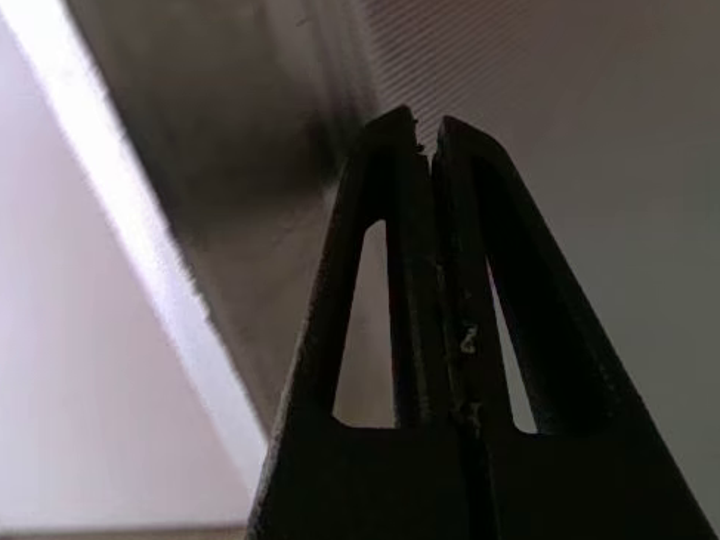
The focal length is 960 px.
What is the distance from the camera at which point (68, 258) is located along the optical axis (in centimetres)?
108.9

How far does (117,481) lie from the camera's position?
1.392 metres

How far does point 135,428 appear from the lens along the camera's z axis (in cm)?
130.0

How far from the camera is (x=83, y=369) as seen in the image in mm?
1224

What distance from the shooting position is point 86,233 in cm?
106.0

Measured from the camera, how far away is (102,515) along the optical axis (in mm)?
1458
